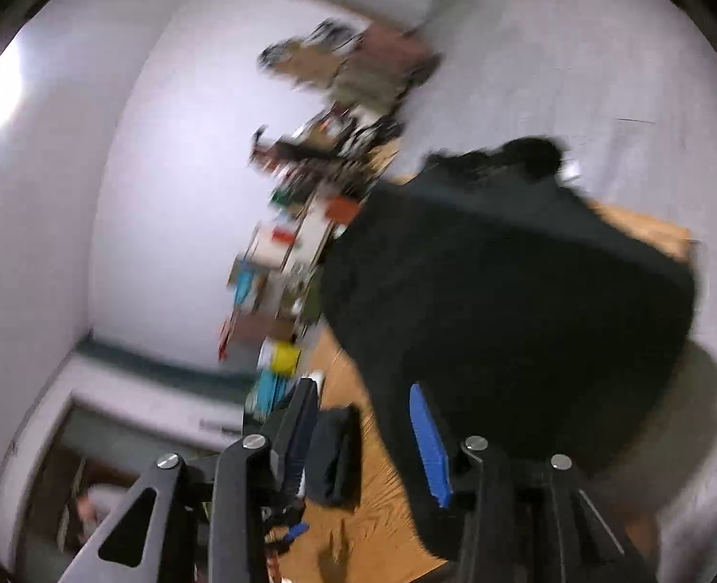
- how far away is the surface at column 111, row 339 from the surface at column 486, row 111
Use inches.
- From the surface at column 486, row 111 to the surface at column 111, row 339 it is 175.1 in.
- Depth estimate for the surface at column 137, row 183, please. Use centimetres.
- The surface at column 137, row 183 lies at roughly 230.6 cm from the camera.
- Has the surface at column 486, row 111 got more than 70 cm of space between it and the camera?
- yep
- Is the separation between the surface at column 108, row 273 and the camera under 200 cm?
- nope
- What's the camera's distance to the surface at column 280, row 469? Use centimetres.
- In camera coordinates, the surface at column 280, row 469 has a depth of 6.8 cm.
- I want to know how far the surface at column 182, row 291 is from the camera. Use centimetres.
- The surface at column 182, row 291 lies at roughly 286.2 cm from the camera.
